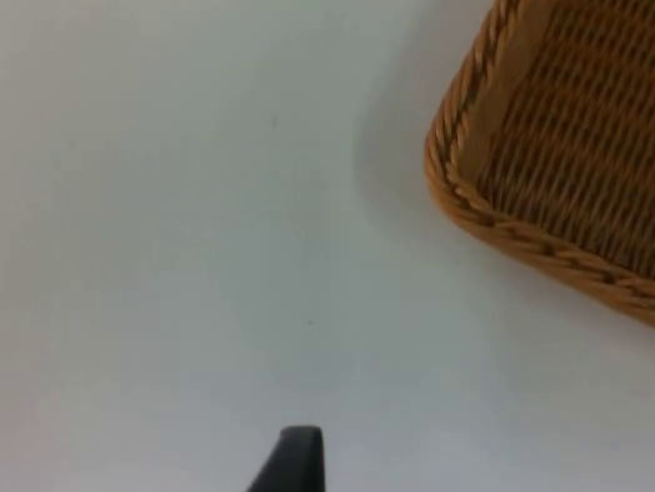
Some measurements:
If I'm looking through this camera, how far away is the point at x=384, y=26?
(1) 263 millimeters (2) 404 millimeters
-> (2) 404 millimeters
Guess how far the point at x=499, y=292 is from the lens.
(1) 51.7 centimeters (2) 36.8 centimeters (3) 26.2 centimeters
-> (2) 36.8 centimeters
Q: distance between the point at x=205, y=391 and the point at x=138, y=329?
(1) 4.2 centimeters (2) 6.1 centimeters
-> (1) 4.2 centimeters
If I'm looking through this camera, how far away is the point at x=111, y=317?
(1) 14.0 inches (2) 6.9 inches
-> (1) 14.0 inches
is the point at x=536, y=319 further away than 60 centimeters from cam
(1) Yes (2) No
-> (2) No
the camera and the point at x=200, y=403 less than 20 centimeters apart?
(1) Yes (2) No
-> (2) No
